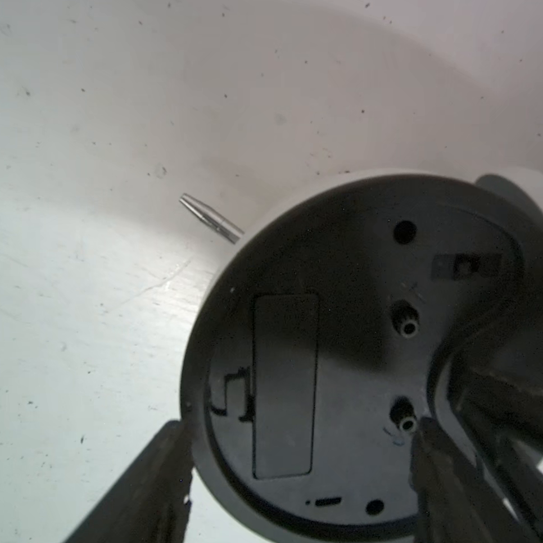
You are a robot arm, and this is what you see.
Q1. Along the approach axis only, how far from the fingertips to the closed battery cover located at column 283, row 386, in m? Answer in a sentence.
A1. Along the tool axis, the closed battery cover located at column 283, row 386 sits beyond the tool tip by 0.010 m.

